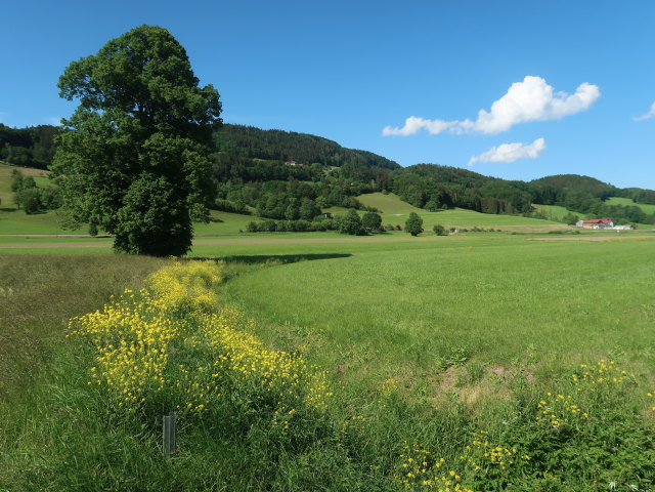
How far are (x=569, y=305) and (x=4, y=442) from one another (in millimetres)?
16415

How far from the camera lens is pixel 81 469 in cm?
381

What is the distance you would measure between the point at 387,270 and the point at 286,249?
27015mm

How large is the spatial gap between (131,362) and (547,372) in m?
7.97

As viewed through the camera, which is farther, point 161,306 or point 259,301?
point 259,301

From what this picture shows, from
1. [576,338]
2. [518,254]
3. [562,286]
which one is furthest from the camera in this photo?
[518,254]

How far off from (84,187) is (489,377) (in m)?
29.0

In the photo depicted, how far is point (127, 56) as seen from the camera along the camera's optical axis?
2608cm

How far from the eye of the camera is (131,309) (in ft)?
35.1

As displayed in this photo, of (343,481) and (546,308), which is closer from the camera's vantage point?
(343,481)

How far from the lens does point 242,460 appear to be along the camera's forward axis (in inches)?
170

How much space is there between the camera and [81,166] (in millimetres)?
25141

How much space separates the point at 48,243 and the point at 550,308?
64.7 metres

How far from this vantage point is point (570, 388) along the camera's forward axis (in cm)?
668

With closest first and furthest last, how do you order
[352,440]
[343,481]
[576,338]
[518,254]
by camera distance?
[343,481] < [352,440] < [576,338] < [518,254]

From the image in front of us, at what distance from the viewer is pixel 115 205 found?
25.7m

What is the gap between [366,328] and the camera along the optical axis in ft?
36.2

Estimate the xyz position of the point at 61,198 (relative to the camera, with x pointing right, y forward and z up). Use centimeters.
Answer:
(-2045, 2723, 366)

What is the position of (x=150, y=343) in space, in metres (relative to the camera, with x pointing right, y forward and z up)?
(-3.28, 6.57, -1.82)

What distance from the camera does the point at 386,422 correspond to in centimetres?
564

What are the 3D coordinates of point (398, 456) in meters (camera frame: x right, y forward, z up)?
(1.01, 5.04, -2.99)

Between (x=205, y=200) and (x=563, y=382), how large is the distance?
24.2m
